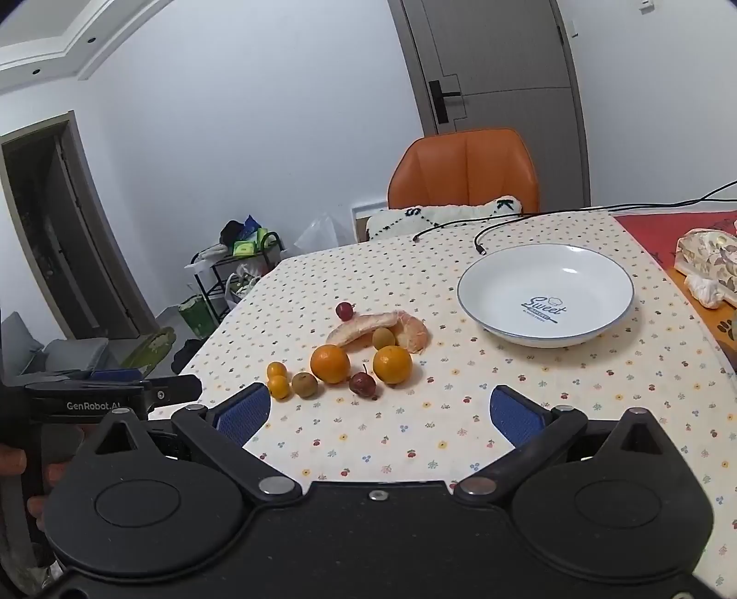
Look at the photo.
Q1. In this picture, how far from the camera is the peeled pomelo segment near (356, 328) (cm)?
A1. 39.2 cm

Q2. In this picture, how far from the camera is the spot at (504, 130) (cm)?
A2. 85.7 cm

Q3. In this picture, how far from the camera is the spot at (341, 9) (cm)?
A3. 129.1 cm

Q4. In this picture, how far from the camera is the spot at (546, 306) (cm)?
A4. 36.1 cm

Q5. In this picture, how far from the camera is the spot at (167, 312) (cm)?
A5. 251.5 cm

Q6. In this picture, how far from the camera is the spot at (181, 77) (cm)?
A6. 154.9 cm

